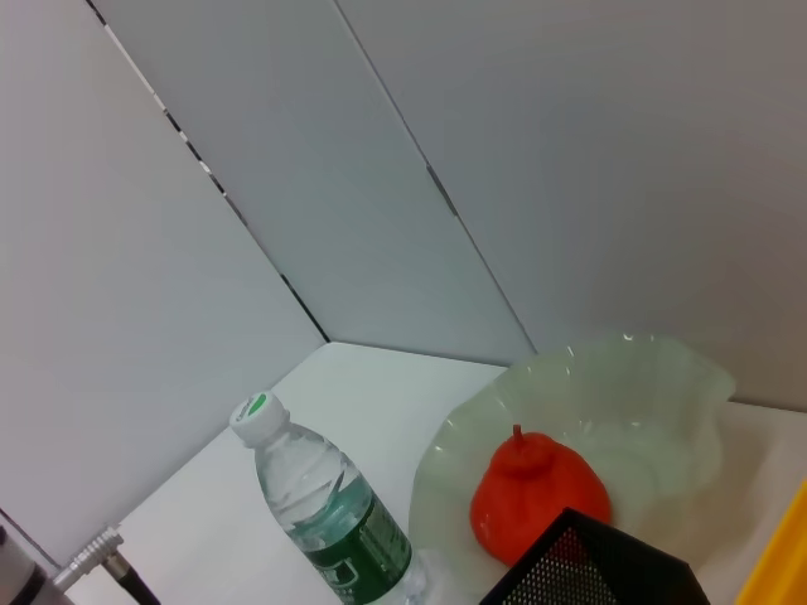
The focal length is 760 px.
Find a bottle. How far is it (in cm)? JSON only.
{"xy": [318, 494], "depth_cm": 47.0}
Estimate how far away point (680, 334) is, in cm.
51.8
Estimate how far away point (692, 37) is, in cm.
37.7
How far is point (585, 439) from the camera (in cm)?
55.6
